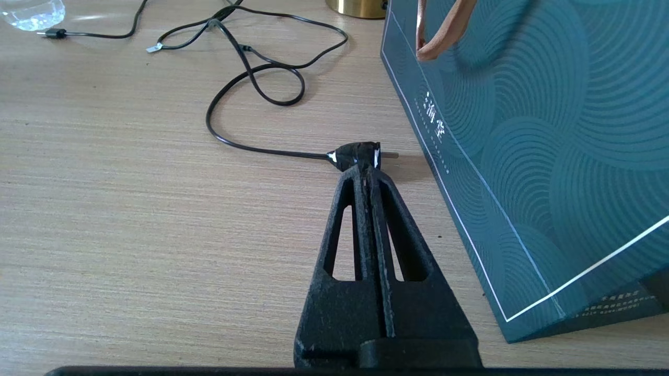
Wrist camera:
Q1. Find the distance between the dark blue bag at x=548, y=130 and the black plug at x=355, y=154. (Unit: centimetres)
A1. 13.4 cm

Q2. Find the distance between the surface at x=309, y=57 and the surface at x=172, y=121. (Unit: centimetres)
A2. 16.4 cm

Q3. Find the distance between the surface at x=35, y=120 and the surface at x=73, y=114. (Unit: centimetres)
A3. 3.3 cm

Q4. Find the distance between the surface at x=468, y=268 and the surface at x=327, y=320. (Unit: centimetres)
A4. 19.5 cm

